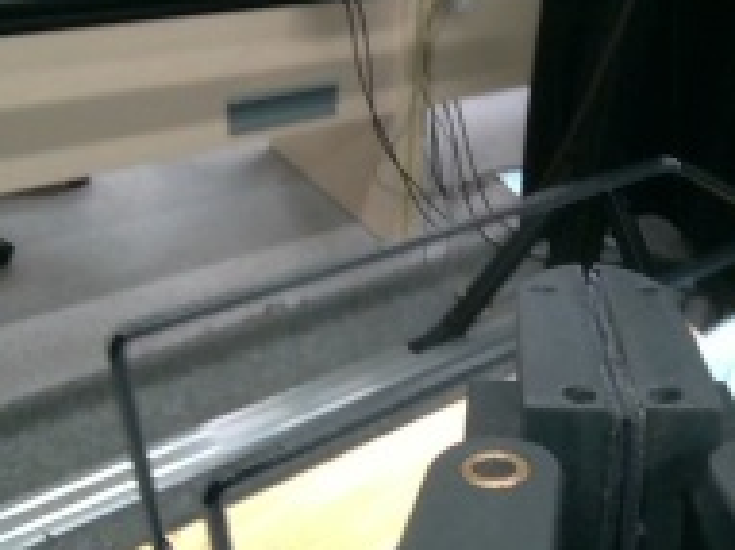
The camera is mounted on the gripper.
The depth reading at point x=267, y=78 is 1.48 meters.
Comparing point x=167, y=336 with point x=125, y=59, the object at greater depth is point x=167, y=336.
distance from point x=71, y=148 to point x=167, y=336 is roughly 0.39 meters
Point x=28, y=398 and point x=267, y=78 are 0.66 meters apart.
